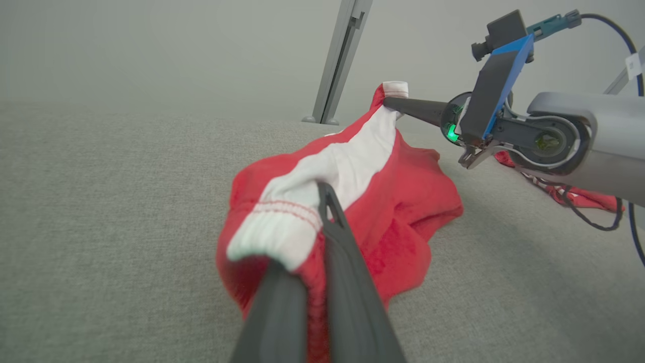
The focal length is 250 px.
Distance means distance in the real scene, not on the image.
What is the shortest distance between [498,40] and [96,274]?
0.337m

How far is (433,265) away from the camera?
0.635ft

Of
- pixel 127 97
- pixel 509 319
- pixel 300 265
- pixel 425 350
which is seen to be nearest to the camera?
pixel 300 265

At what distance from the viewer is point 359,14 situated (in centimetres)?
54.3

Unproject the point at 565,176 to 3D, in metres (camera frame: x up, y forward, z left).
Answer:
(-0.002, 0.176, -0.180)

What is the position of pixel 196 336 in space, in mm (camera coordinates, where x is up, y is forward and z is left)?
(-83, 122, 64)

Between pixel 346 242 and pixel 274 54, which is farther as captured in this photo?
pixel 274 54

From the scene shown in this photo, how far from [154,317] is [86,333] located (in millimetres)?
29

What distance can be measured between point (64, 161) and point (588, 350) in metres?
0.436

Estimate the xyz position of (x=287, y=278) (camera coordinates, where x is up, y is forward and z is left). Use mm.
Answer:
(-26, 61, 9)

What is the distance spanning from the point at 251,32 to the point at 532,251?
0.582 meters

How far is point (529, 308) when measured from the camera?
7.38 inches

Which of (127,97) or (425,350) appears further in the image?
(127,97)

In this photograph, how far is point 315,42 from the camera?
21.76 inches

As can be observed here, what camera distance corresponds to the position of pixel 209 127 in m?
0.290

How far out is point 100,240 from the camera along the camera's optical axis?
0.146m

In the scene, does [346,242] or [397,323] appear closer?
[346,242]

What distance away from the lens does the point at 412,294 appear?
170 millimetres

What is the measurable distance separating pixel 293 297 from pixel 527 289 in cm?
24.0

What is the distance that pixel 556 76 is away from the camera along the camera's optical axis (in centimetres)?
77.8

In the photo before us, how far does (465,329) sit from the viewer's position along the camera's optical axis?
16.1 centimetres

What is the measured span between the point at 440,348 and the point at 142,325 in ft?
0.551

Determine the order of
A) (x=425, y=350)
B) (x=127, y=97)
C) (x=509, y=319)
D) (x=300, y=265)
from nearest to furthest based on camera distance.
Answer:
(x=300, y=265)
(x=425, y=350)
(x=509, y=319)
(x=127, y=97)
